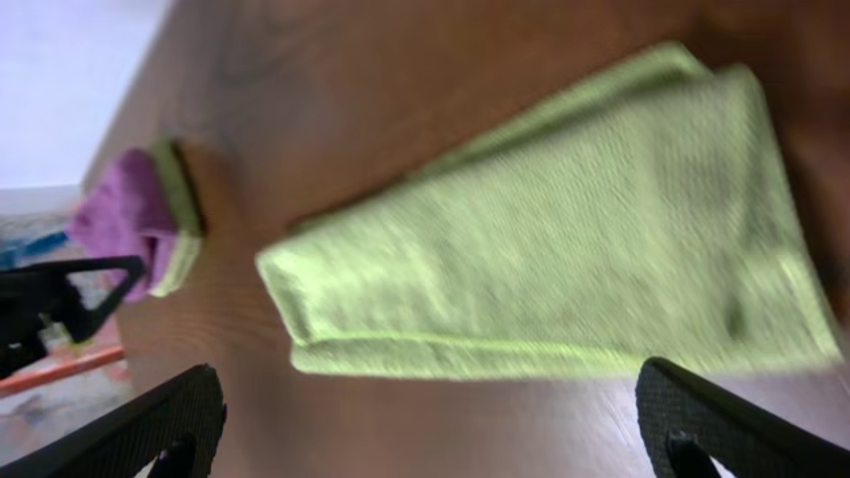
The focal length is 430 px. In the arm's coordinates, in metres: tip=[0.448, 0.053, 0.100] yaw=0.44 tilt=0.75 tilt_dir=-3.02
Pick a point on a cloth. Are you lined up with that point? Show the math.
Cloth: at (558, 252)
Spot straight below the gripper: (585, 292)
Error right in the picture: about -0.012 m
Error up in the picture: about 0.014 m
Picture right, in the arm's axes = (cos(yaw), sin(yaw)) = (cos(0.44), sin(0.44)) = (0.905, 0.426)
Picture up, in the arm's axes = (-sin(yaw), cos(yaw)) = (-0.426, 0.905)
Move = error right * picture right + error up * picture up = -0.012 * (0.905, 0.426) + 0.014 * (-0.426, 0.905) = (-0.017, 0.008) m
Target = tip + move = (0.448, 0.053) + (-0.017, 0.008) = (0.431, 0.061) m
Length of the move = sqrt((-0.017)^2 + 0.008^2) = 0.019 m
Lined up (within 0.02 m)? 0.019 < 0.02, so yes
